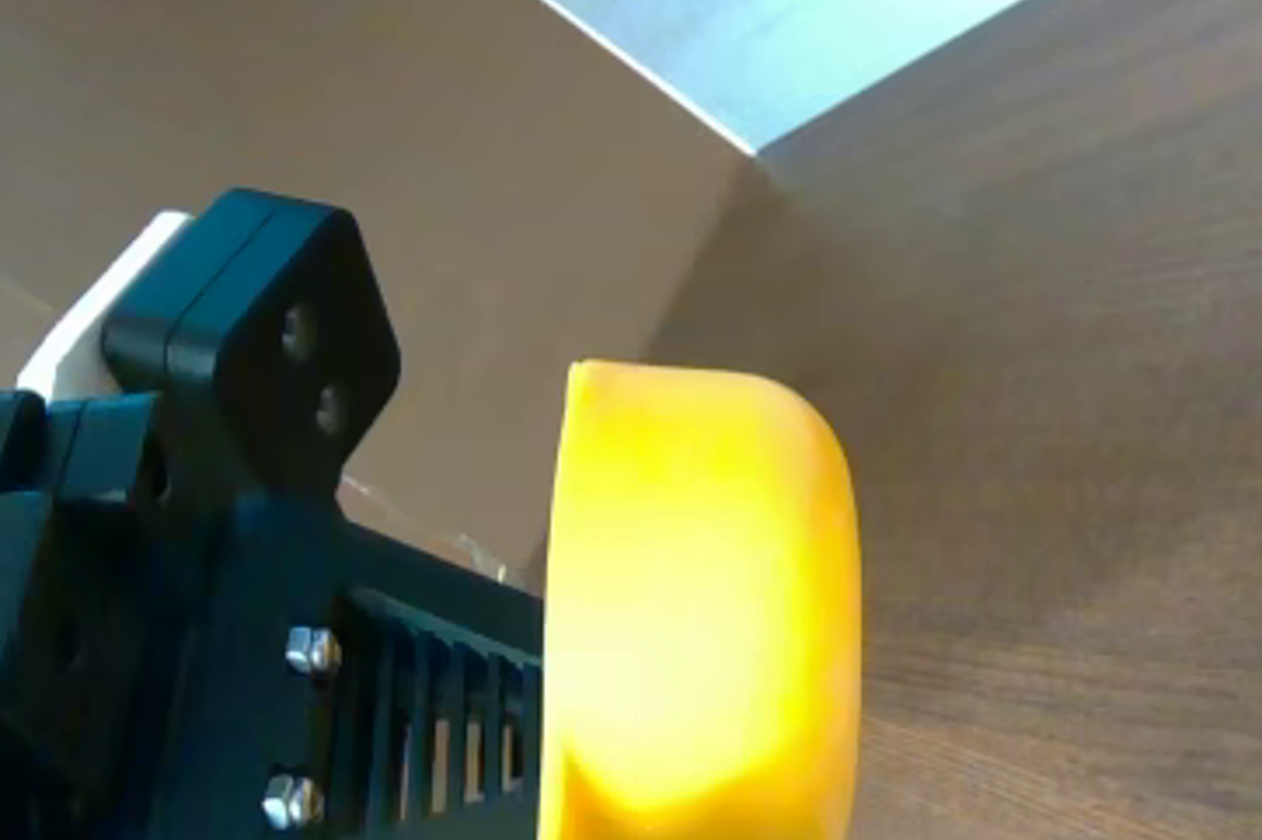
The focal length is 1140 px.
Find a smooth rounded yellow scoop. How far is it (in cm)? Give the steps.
Pixel: (702, 569)
Endpoints: (543, 770), (853, 792)
Size in pixels = √((853 − 543)² + (792 − 770)²) = 311 px
True size ≈ 2.9 cm
Depth = focal length × true size ÷ size in pixels = 1140 × 2.9 ÷ 311 = 10.6 cm
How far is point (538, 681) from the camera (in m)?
0.152
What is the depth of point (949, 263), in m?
0.566
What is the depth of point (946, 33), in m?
0.714
